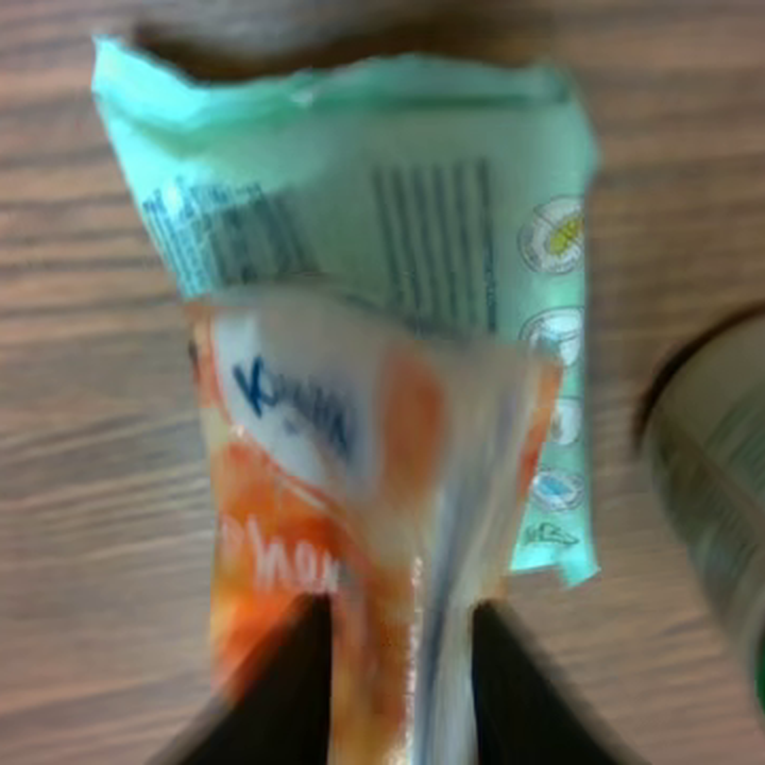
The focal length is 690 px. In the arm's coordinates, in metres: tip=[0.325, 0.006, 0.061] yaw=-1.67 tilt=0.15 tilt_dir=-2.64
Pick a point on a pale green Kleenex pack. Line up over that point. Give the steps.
Pale green Kleenex pack: at (387, 173)
Spot straight below the gripper: (384, 378)
Error right in the image ≈ 0.000 m
Error up in the image ≈ 0.052 m
Image right, in the arm's axes = (cos(yaw), sin(yaw)) = (cos(-1.67), sin(-1.67)) = (-0.099, -0.995)
Image up, in the arm's axes = (-sin(yaw), cos(yaw)) = (0.995, -0.099)
Move = error right × image right + error up × image up = 0.000 × (-0.099, -0.995) + 0.052 × (0.995, -0.099) = (0.052, -0.005) m
Goal = tip + move = (0.325, 0.006) + (0.052, -0.005) = (0.377, 0.001) m
Distance to move = √(0.052² + (-0.005)²) = 0.052 m
Lined up to begin with (within 0.02 m)? 0.052 ≥ 0.02, so no
